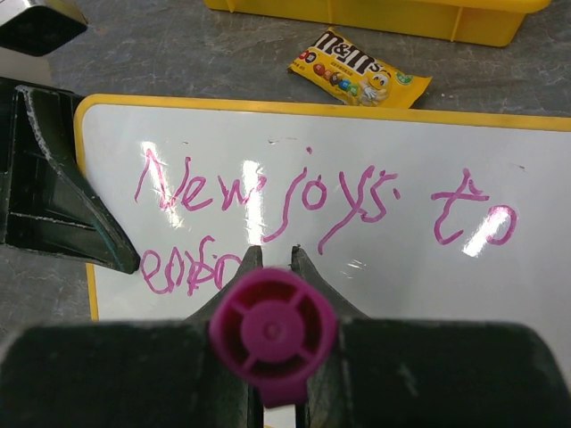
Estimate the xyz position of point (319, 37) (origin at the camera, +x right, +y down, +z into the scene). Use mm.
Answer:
(37, -181, 354)

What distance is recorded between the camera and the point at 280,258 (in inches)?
7.75

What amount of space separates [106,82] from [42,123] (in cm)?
26.7

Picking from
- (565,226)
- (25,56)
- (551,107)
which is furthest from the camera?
(551,107)

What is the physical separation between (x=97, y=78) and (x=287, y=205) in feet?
1.247

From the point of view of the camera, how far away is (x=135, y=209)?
0.219 metres

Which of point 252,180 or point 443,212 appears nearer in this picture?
point 443,212

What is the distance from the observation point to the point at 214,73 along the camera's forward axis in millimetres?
394

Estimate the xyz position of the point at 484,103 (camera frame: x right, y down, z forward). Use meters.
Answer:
(0.181, -0.100, 0.311)

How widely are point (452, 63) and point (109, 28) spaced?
43.4 centimetres

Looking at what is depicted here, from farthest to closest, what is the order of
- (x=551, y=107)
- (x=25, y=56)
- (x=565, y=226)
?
(x=551, y=107), (x=25, y=56), (x=565, y=226)

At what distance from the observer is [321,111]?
17.3 cm

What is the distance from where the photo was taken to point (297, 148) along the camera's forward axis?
0.593 feet

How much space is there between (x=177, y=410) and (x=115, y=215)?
0.215m

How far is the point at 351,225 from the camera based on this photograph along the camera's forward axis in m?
0.180

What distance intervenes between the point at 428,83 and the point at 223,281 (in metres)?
0.250

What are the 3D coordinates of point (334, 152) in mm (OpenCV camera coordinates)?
(25, -31, 175)

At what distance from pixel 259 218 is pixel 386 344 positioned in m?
0.161

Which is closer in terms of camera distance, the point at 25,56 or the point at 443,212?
the point at 443,212

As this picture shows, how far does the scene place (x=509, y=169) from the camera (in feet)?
0.506

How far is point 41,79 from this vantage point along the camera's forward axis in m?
0.223

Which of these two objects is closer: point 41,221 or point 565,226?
point 565,226

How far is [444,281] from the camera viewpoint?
0.554 ft
